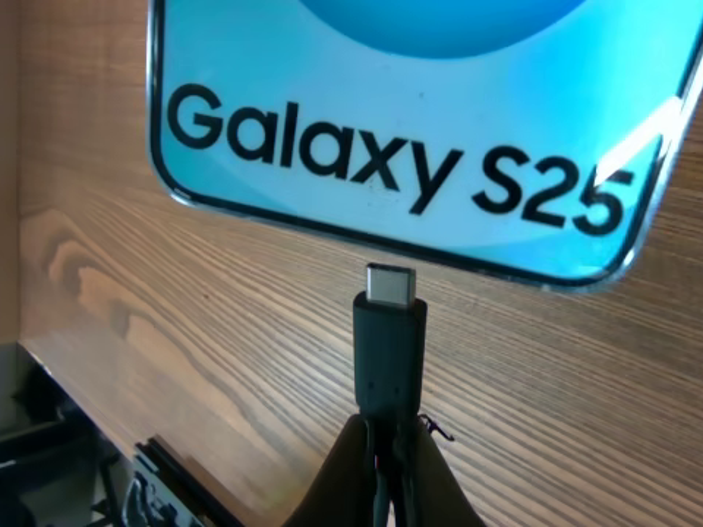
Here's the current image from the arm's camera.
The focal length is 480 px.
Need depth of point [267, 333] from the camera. around 371 mm
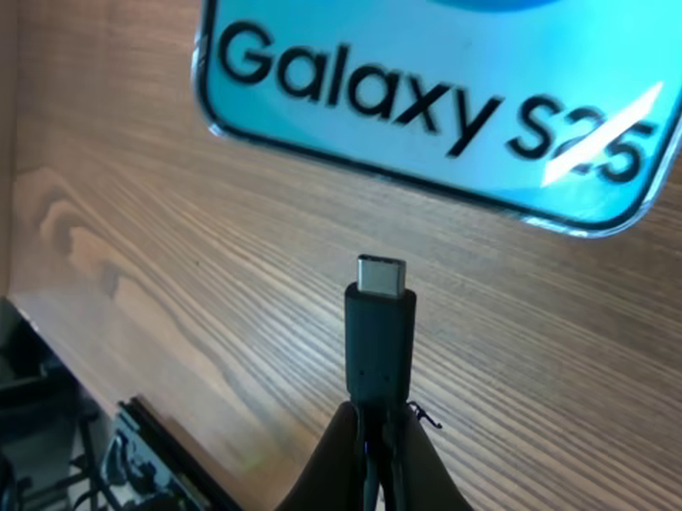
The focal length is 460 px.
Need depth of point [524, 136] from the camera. around 59 mm
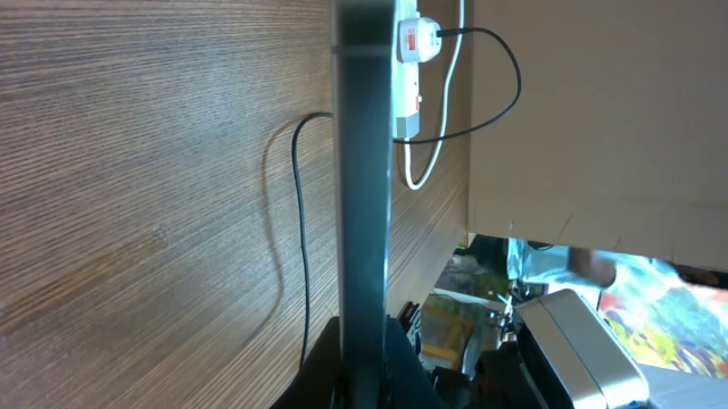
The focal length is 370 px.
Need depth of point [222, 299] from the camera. around 290 mm
